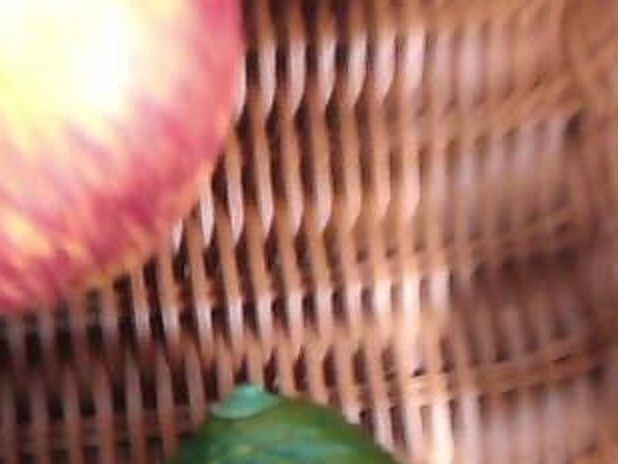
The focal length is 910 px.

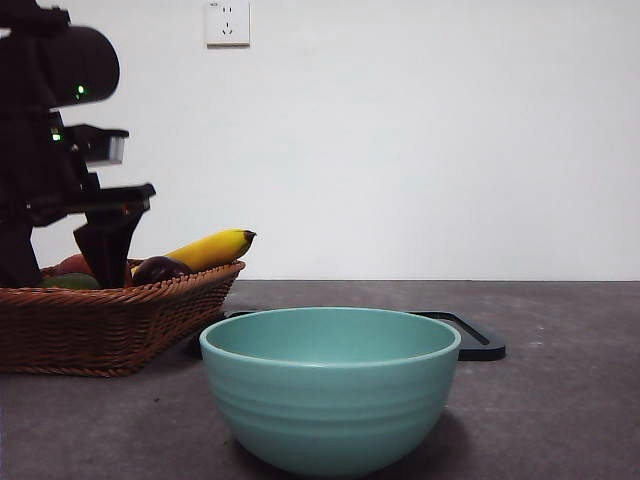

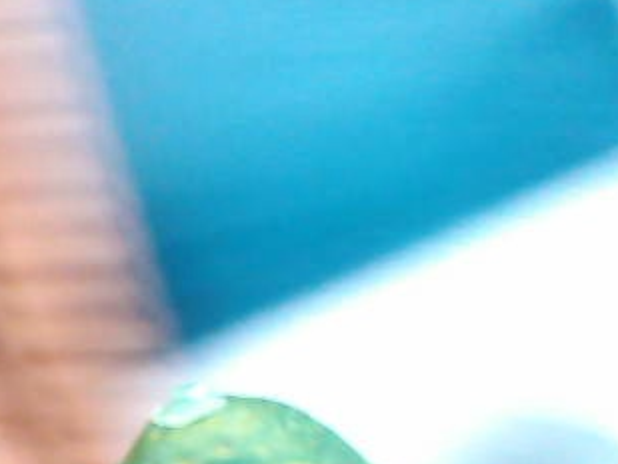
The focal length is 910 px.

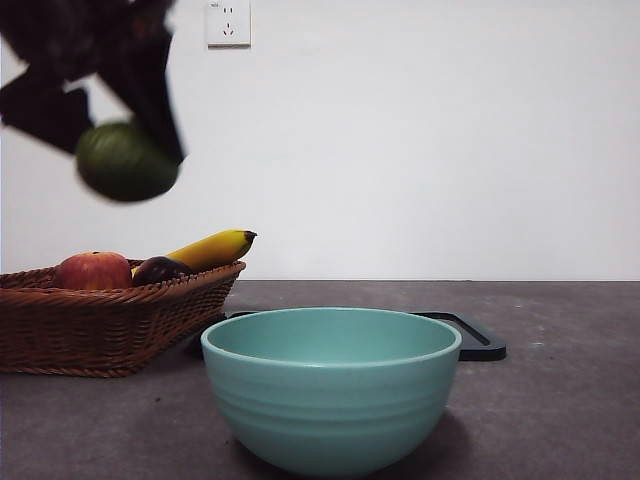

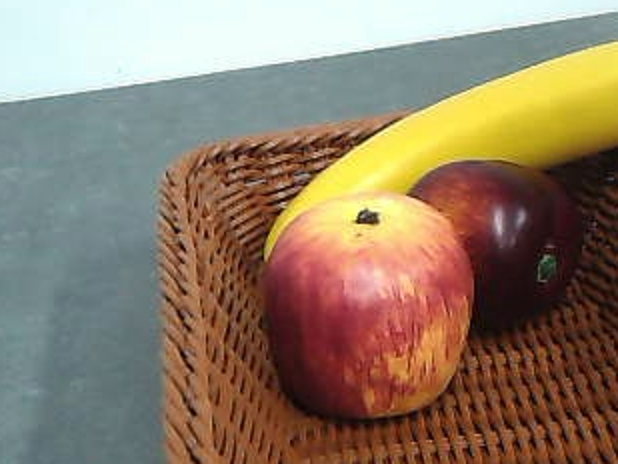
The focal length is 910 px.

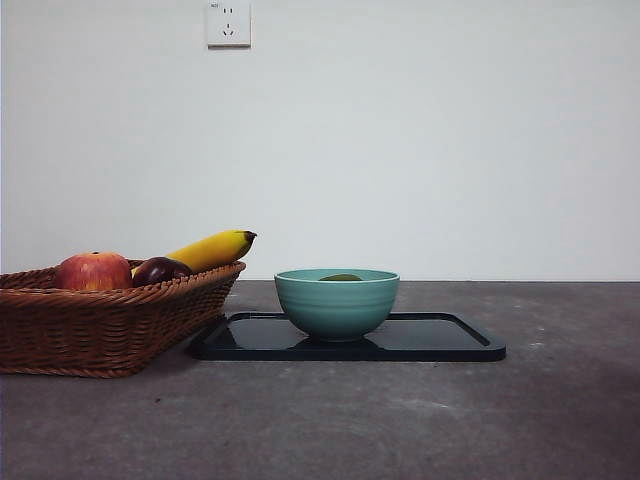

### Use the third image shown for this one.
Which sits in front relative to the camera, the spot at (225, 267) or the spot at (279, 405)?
spot at (279, 405)

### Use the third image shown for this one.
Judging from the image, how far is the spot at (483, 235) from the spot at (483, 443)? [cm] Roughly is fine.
7

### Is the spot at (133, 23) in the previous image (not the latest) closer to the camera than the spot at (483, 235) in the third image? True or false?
false

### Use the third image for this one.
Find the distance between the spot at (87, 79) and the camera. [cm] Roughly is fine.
29

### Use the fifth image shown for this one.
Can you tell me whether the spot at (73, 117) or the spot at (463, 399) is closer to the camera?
spot at (463, 399)

